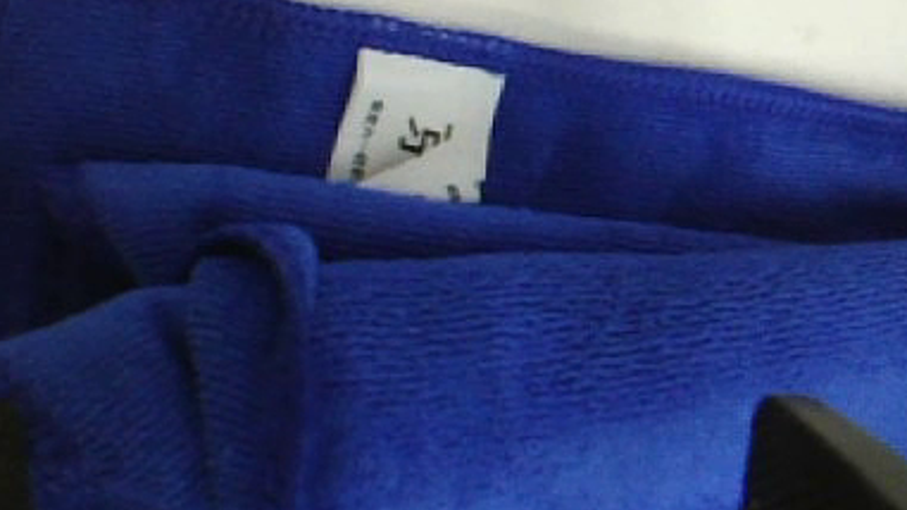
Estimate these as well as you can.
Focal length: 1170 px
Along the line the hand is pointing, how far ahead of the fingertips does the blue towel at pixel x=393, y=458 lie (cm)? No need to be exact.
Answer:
Roughly 1 cm.
